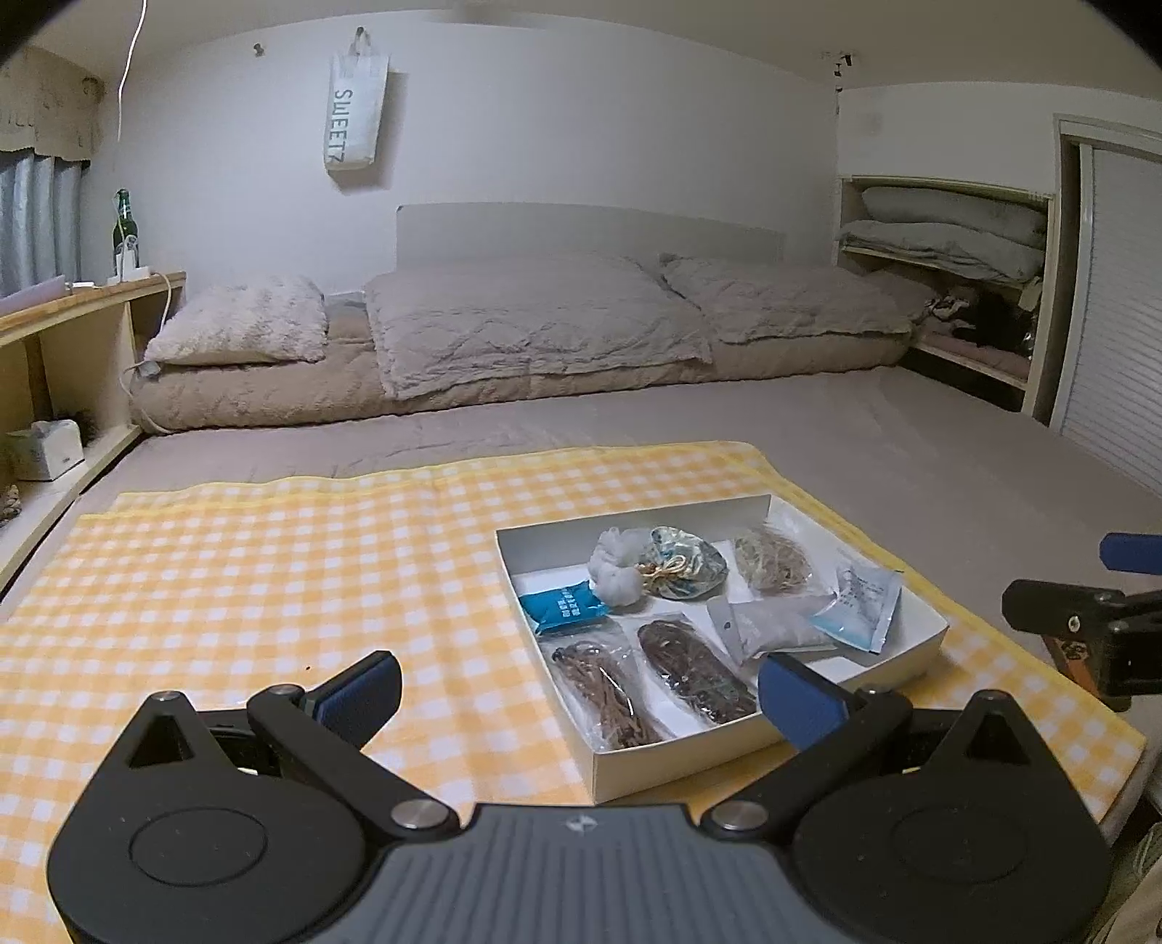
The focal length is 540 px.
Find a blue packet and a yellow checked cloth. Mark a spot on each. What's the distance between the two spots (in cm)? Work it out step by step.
Blue packet: at (563, 608), depth ≈ 44.2 cm
Yellow checked cloth: at (208, 591), depth ≈ 45.1 cm
Offset across the image ≈ 36.1 cm
Depth offset = 45.1 − 44.2 = 0.9 cm
Total distance = √(offset across the image² + depth offset²) = √(36.1² + 0.9²) = 36.1 cm
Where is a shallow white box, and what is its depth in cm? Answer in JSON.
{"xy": [542, 555], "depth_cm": 51.6}
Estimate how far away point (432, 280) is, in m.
1.08
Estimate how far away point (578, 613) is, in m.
0.44
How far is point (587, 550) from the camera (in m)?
0.53
